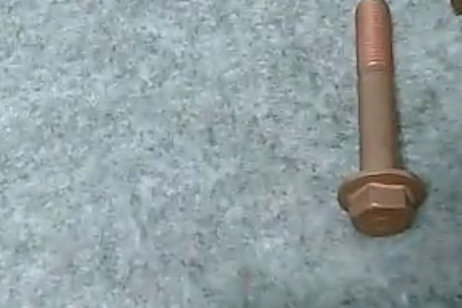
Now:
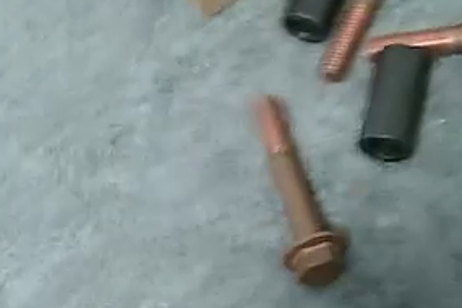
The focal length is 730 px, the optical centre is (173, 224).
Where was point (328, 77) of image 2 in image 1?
[459, 5]
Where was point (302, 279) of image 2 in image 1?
[352, 219]
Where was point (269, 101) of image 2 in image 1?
[382, 5]
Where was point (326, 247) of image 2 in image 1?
[402, 191]
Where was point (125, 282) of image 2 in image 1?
[128, 150]
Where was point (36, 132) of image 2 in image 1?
out of view
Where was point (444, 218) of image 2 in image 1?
out of view
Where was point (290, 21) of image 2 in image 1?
out of view
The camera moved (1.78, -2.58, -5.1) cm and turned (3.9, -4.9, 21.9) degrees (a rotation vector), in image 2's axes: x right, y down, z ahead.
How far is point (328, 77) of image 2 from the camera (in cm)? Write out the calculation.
In image 1: (459, 5)
Lens distortion: small
Without the rotation = (459, 5) rotated by (-3.9, 4.9, -21.9) degrees = (429, -52)
Parallax in y = -52 - 77 = -129 px
Pixels from centre = -52 - 224 = -276 px
Depth = (focal length · move down - pixels from centre · move ahead) / parallax = (730 · (-2.58) - (-276) · (-5.1)) / (-129) = (-1883.4 - 1407.6) / (-129) = -3291 / (-129) = 25.5 cm
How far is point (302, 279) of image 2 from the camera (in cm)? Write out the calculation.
In image 1: (352, 219)
Lens distortion: small
Without the rotation = (352, 219) rotated by (-3.9, 4.9, -21.9) degrees = (412, 188)
Parallax in x = 412 - 302 = 110 px
Pixels from centre = 412 - 173 = 239 px
Depth = (focal length · move right - pixels from centre · move ahead) / parallax = (730 · 1.78 - 239 · (-5.1)) / 110 = (1299.4 - (-1218.9)) / 110 = 2518.3 / 110 = 22.9 cm
